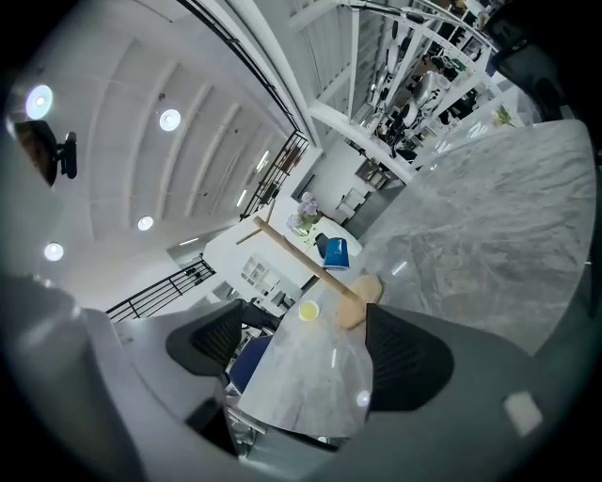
The surface at (x=251, y=259) from the surface at (x=374, y=120), distance?
4.41 meters.
depth of the surface at (x=311, y=115)
2.34 meters.
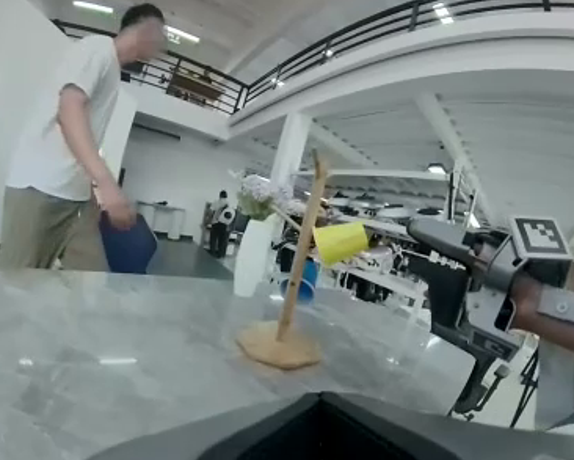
The surface at (x=173, y=88) from the surface at (x=364, y=288), distance?
5.27 meters.
depth of the surface at (x=474, y=145)
2.57 meters.
